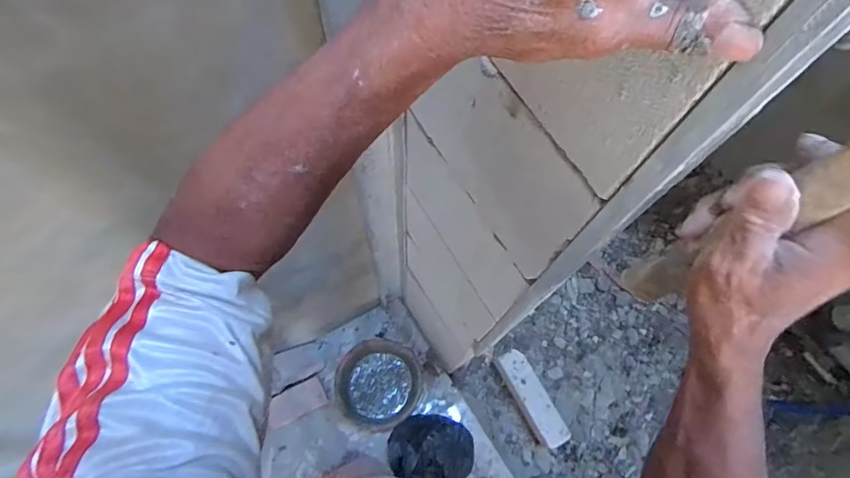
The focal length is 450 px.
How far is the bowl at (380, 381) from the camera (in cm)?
131.0
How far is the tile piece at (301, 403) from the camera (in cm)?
133.3
